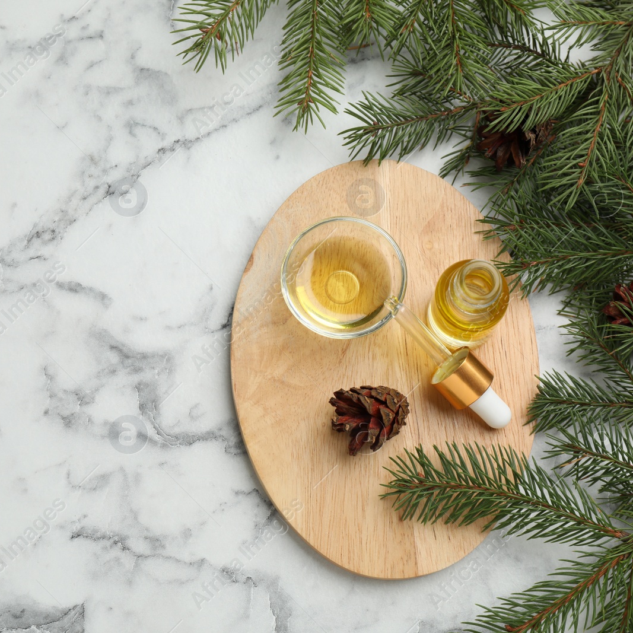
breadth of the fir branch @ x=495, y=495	5 cm
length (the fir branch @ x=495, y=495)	14 cm
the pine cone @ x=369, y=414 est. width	4 cm
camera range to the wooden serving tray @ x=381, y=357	45 cm
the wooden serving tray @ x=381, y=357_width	18 cm
